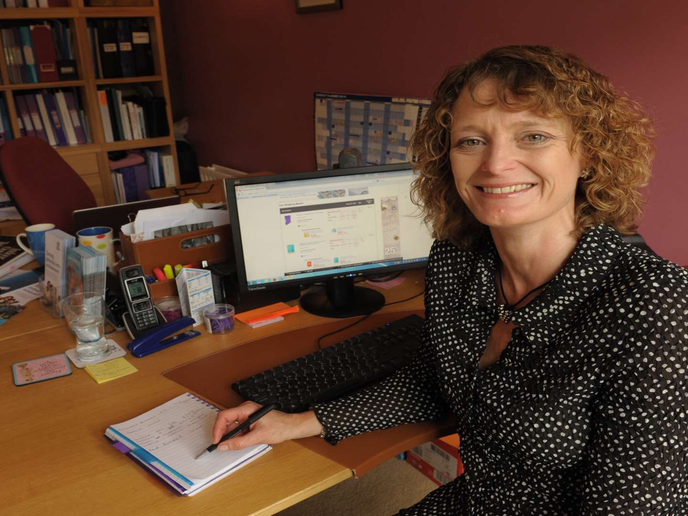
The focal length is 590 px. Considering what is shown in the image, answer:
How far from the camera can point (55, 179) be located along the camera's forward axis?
2.89 metres

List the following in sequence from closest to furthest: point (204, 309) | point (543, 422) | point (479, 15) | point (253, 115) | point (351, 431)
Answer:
point (543, 422), point (351, 431), point (204, 309), point (479, 15), point (253, 115)

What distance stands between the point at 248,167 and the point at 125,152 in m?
1.05

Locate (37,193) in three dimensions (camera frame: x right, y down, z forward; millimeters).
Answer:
(-1452, -308, 2724)

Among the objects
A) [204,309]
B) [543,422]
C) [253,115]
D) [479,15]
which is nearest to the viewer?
[543,422]

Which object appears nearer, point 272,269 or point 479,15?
point 272,269

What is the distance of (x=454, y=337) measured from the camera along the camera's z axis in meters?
1.18

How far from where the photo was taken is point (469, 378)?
1.14m

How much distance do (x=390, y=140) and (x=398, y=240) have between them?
1.11 meters

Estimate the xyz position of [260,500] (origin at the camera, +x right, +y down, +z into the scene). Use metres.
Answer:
(-0.14, 0.41, 0.98)

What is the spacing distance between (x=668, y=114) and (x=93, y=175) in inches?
136

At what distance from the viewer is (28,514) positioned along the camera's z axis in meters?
0.95

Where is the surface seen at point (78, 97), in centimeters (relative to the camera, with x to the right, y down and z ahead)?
(-183, -111, 397)

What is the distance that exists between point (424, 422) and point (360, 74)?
2.00 m

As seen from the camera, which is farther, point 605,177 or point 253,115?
point 253,115

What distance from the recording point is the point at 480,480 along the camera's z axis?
115 cm

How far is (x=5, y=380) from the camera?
52.9 inches

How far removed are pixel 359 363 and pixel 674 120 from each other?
1258 millimetres

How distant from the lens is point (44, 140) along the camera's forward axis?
3.30 meters

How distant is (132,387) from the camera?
1.31 metres

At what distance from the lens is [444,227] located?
4.19 ft

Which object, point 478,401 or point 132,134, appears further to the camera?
point 132,134

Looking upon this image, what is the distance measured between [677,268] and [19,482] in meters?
1.15
